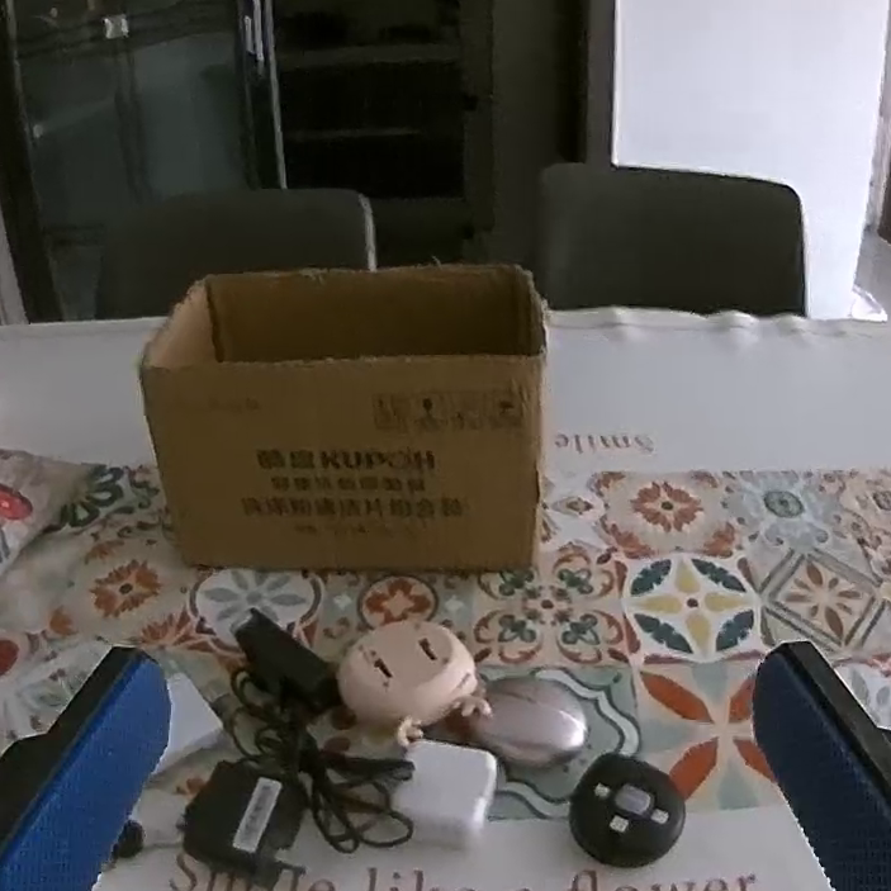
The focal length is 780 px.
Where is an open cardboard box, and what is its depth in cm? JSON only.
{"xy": [349, 423], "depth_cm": 42.8}
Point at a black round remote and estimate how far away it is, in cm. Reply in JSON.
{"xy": [625, 807], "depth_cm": 31.9}
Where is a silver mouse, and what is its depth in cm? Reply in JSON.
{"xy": [539, 721], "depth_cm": 36.4}
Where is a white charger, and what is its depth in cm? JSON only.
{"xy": [454, 785], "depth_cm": 33.3}
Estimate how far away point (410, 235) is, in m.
2.714
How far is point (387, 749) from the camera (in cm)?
38.1
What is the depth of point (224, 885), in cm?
31.2
